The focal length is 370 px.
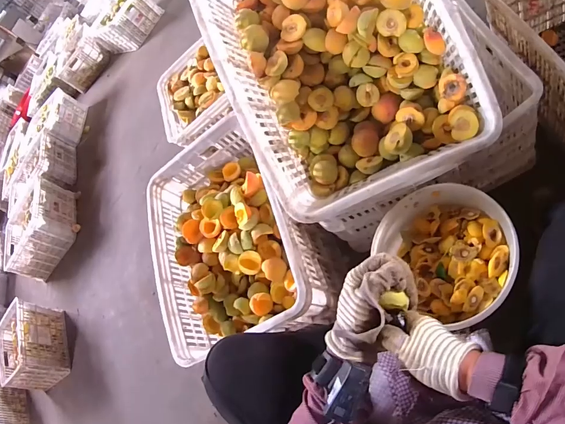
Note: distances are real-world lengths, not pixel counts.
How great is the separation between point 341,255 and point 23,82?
5570mm

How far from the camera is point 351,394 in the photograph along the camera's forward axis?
0.348 meters

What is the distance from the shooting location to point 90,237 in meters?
1.639

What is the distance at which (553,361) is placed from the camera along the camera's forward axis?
248mm

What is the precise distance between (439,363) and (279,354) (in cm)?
24.3

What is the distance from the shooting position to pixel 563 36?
71.0cm

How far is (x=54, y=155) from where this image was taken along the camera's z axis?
1916mm

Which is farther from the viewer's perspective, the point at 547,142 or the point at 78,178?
the point at 78,178

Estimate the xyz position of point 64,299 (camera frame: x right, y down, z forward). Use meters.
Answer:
(-1.183, 0.456, 1.667)

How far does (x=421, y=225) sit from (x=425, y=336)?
1.151ft

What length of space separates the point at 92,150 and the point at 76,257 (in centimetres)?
63.3

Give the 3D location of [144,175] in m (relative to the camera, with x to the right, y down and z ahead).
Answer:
(-0.590, -0.147, 1.468)

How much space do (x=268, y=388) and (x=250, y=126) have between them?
1.258 ft

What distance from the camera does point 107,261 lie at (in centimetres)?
144.9

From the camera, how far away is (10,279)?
7.699 feet

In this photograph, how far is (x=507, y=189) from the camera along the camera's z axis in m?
1.020

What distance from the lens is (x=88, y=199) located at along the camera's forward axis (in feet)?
5.748

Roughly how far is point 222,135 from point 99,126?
1511mm

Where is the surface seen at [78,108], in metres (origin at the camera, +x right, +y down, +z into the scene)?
(-1.487, -0.708, 2.249)
